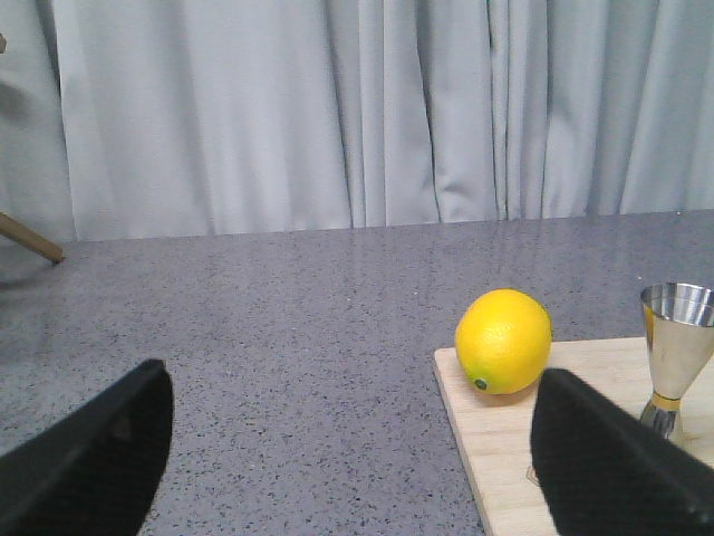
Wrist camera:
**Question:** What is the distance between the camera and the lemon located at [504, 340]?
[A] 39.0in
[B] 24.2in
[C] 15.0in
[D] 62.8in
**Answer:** C

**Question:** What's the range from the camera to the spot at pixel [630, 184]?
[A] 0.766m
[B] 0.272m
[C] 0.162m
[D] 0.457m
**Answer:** A

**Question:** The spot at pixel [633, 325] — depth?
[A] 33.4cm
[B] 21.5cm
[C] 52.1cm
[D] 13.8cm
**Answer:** C

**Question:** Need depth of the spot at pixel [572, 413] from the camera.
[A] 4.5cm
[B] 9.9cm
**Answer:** B

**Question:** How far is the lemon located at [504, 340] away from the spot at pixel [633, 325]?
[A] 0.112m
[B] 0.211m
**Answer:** B

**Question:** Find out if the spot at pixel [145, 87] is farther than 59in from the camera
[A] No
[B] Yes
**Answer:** A

